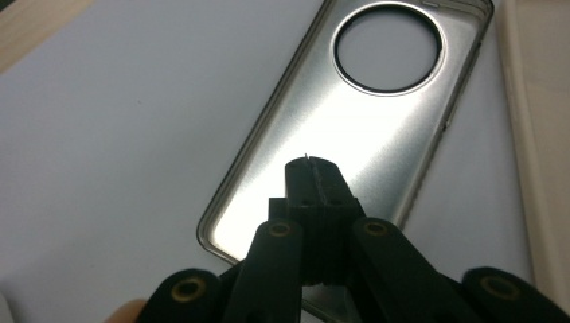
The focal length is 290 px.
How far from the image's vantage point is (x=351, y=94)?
0.15 meters

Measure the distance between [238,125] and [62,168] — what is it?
0.10m

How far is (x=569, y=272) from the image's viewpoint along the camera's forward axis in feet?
0.36

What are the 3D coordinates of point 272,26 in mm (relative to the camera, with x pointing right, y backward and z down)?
(-7, -173, -81)

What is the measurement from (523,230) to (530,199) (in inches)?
0.52

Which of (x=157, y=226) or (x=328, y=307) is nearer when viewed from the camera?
(x=328, y=307)

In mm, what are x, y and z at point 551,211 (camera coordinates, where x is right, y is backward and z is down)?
(110, -119, 21)

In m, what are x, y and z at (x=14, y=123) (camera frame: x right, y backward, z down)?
(-0.168, -0.180, -0.024)

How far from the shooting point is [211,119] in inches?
6.26

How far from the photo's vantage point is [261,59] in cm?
16.7

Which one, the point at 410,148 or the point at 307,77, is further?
the point at 307,77

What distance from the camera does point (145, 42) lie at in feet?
0.61

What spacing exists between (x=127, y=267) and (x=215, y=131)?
7.9cm

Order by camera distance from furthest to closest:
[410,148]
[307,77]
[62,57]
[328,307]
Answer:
[62,57] > [307,77] > [410,148] > [328,307]

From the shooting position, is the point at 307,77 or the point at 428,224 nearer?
the point at 428,224

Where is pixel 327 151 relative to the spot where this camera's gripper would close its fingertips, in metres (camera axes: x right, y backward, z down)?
(0.012, -0.030, -0.013)

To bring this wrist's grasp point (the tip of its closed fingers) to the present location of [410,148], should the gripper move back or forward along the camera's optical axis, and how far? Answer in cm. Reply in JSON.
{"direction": "forward", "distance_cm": 2.4}

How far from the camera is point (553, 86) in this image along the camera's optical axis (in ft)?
0.44

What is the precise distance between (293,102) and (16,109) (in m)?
0.18

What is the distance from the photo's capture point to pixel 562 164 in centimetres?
12.4

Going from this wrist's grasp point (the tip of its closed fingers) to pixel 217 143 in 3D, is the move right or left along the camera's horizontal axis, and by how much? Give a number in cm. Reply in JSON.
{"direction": "left", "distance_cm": 4.5}

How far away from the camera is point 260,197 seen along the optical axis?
141 mm

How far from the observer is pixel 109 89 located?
177mm

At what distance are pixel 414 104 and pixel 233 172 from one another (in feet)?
0.32

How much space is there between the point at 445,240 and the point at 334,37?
0.386ft

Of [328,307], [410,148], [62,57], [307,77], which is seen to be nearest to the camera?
[328,307]

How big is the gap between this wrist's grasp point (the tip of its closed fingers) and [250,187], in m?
0.04
